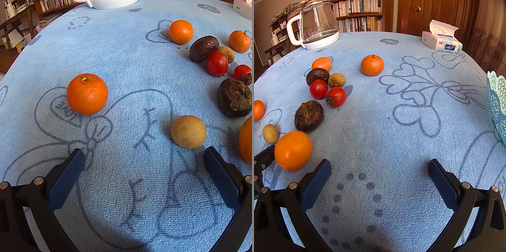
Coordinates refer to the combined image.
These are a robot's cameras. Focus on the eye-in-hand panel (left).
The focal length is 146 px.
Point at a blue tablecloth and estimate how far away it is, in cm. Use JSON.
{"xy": [122, 51], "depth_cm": 18.8}
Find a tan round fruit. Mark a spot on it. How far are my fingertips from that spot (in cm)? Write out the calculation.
Where the fingertips would meet: at (143, 145), depth: about 13.1 cm
Tan round fruit: at (189, 132), depth: about 10.0 cm
Ahead = object depth - fingertip depth = 10.0 - 13.1 = -3.1 cm
Right of the fingertips: about 3.2 cm
Down from the fingertips: about -1.7 cm
Straight-line distance = sqrt(ahead^2 + right^2 + down^2) = sqrt((-3.1)^2 + 3.2^2 + (-1.7)^2) = 4.8 cm
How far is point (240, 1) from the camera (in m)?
0.291
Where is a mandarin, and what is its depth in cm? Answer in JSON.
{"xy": [88, 93], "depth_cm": 11.4}
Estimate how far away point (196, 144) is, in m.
0.102
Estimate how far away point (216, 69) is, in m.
0.148
